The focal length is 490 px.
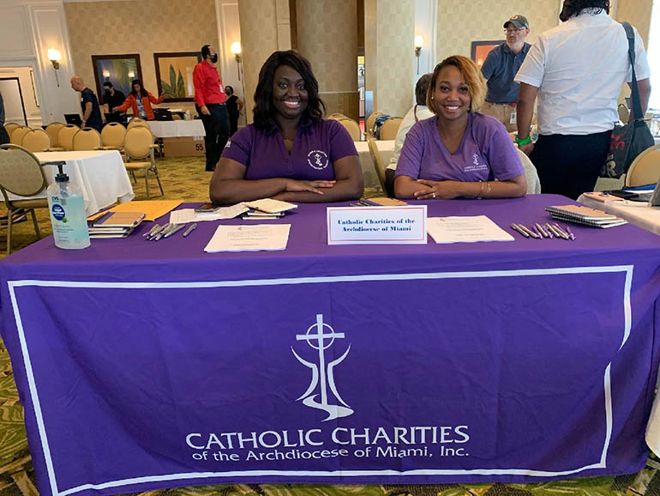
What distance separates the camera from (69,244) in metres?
1.27

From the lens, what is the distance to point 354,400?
130 cm

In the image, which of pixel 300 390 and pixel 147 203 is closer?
pixel 300 390

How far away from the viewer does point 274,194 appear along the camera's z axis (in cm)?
186

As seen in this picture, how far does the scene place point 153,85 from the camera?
36.3 feet

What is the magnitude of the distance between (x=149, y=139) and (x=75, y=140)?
3.49ft

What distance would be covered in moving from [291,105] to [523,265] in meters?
1.17

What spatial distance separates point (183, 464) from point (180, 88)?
10.9 metres

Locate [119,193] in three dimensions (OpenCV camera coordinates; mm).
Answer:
(-1940, -502, 4559)

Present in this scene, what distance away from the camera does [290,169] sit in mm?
1987

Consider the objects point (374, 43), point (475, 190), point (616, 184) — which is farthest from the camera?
point (374, 43)

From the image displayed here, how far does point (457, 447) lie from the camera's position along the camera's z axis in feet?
4.42

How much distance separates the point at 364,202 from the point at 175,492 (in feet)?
3.45

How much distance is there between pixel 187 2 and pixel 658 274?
1153 centimetres

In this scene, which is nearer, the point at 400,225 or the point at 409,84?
the point at 400,225

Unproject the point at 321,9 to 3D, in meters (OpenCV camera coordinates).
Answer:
(-0.16, -4.12, 8.55)

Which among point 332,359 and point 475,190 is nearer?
point 332,359

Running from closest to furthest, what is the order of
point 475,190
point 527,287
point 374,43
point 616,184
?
point 527,287 → point 475,190 → point 616,184 → point 374,43

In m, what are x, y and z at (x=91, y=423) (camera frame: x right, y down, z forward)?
(-0.63, 0.46, 1.30)

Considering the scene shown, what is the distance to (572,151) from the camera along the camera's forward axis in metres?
2.36

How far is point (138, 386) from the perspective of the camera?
50.4 inches

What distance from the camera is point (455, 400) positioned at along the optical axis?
4.28ft

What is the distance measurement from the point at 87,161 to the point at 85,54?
8462 mm
